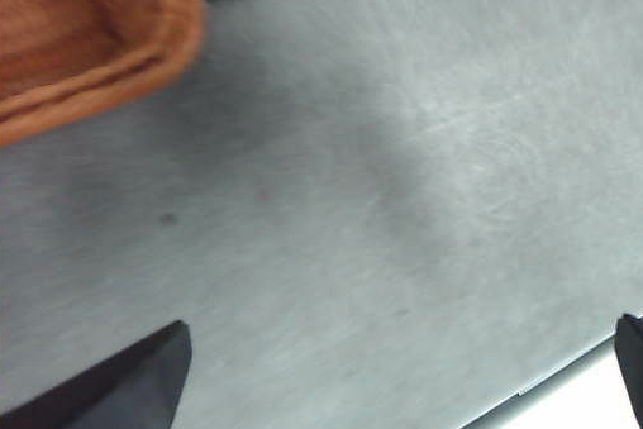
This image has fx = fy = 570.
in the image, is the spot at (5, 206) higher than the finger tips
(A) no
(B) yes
(B)
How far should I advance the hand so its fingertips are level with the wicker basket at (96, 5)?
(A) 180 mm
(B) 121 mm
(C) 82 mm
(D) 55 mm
(A)
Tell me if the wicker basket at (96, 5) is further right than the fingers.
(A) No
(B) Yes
(A)
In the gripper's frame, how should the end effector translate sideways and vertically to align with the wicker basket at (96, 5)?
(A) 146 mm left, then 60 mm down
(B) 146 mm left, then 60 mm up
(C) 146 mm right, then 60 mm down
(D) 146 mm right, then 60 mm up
(B)
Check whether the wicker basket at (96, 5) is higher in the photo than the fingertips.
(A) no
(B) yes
(B)
